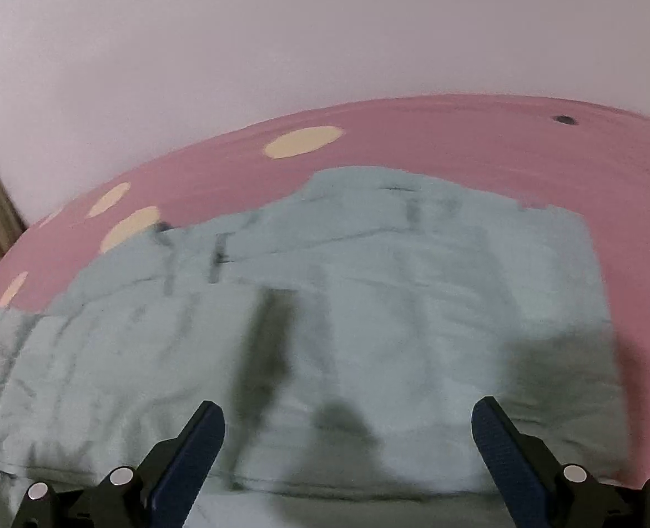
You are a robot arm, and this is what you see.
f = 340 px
Depth of pixel [172, 357] from the viewer? Use cm.
I'd say 22.4 centimeters.
How far is pixel [388, 268] from where the picture was taken? Use cm.
Roughly 24.7 centimeters.
What distance is pixel [199, 506] from the camera at? Use cm.
Around 13.9 centimeters.
What is the distance between the camera and pixel [428, 518]? Use cm.
About 11.7 centimeters from the camera.
What's the camera depth reading for pixel [279, 171]? Use cm.
Depth: 41.5 centimeters.
What's the depth to pixel [55, 377]? Use cm.
Looks like 23.6 centimeters.
Find the distance between pixel [386, 451] and the camera. Use cm.
Its depth is about 14.9 centimeters.
